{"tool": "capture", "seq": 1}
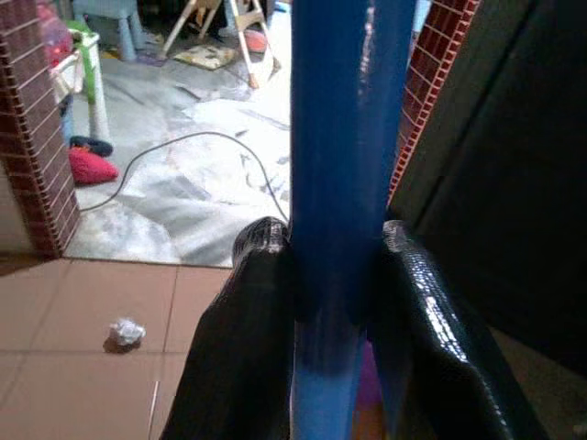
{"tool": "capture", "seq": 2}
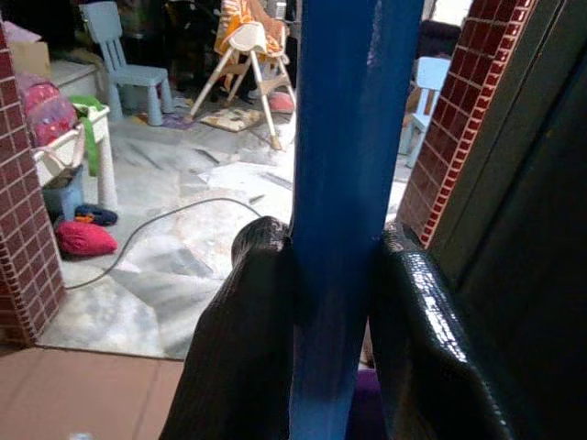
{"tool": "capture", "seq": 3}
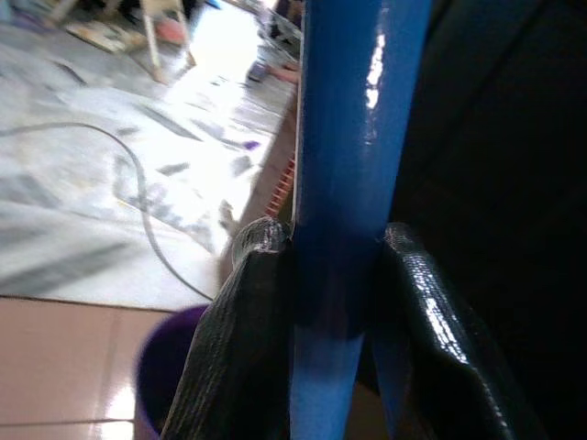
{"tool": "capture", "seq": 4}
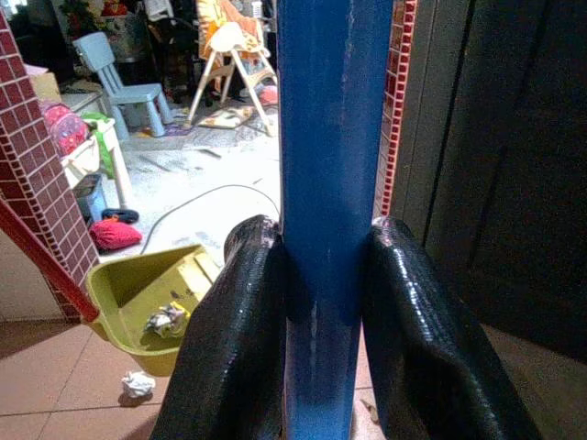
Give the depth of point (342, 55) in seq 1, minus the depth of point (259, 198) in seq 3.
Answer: -903 millimetres.
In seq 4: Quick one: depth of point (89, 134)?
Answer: About 1351 millimetres.
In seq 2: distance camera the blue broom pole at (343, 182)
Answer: About 72 millimetres.
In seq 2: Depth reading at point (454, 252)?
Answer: About 841 millimetres.
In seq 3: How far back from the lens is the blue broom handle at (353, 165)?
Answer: About 70 millimetres.
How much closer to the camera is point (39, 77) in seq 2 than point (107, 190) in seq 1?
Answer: 253 millimetres.
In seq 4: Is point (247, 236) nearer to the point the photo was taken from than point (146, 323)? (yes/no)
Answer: Yes.
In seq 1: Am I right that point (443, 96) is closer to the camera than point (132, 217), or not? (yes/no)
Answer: Yes.
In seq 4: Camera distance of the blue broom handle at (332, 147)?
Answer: About 72 millimetres.
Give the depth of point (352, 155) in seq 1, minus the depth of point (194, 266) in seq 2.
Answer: -1218 millimetres.
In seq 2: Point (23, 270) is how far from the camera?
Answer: About 876 millimetres.
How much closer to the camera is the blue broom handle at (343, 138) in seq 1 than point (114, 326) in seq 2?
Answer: 966 millimetres.
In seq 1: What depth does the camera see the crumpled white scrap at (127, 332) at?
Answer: About 880 millimetres.
